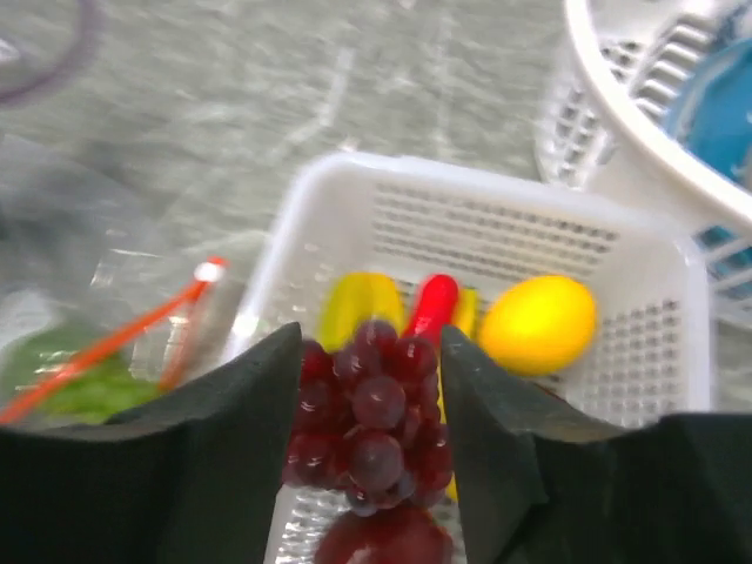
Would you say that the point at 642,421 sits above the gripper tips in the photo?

No.

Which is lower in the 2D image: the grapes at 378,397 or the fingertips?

The grapes at 378,397 is lower in the 2D image.

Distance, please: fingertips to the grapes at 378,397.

The fingertips are 3.1 centimetres from the grapes at 378,397.

